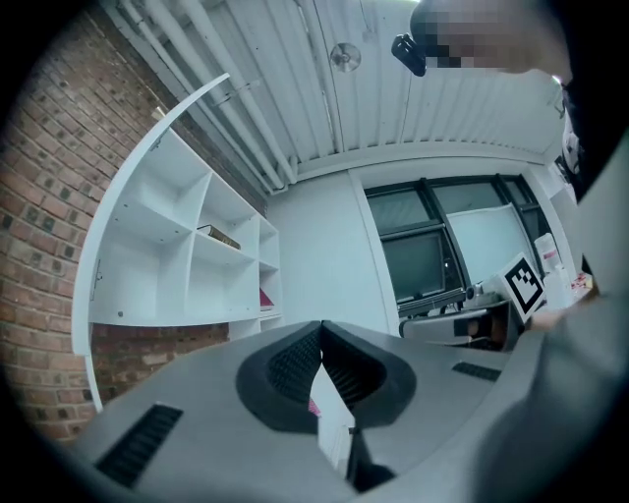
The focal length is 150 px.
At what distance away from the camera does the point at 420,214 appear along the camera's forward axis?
1.770 m

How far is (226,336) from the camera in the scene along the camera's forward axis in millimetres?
776

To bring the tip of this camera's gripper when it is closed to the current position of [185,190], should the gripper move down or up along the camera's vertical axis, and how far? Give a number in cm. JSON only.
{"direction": "up", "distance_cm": 35.4}

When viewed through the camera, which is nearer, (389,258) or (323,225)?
(323,225)

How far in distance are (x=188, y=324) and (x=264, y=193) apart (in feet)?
5.540

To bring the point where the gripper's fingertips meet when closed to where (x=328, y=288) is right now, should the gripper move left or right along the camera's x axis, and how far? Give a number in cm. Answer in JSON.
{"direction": "right", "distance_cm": 9.1}

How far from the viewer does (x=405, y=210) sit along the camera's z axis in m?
1.824

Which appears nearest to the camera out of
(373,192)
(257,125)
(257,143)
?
(257,125)

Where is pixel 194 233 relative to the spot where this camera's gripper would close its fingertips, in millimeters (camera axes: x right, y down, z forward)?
(-445, -114, 328)

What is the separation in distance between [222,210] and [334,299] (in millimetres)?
1066

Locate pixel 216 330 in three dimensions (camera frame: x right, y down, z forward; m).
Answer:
(-0.597, 0.479, 0.721)

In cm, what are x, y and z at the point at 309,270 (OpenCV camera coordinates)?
(-7.5, 18.8, 134.7)

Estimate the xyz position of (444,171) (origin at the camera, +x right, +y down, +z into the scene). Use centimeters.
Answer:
(179.9, -111.7, 156.9)

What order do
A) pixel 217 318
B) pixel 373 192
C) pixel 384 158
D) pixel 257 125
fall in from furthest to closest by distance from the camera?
1. pixel 373 192
2. pixel 384 158
3. pixel 257 125
4. pixel 217 318

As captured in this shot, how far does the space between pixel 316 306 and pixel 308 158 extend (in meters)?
1.691

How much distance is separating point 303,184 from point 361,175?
715mm

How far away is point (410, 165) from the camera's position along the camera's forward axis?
1.515 m

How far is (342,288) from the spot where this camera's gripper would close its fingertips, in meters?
1.177

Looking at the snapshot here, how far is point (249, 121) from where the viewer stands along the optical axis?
2.911 ft

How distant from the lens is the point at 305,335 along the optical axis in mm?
93

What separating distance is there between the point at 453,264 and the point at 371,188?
1.419 m

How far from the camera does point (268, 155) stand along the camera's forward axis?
1320mm

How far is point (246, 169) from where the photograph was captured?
131.1cm

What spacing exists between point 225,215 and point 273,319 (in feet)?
2.548

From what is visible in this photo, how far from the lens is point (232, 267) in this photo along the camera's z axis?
0.821m

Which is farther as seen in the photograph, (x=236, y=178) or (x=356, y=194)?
(x=356, y=194)

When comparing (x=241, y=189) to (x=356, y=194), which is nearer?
(x=241, y=189)
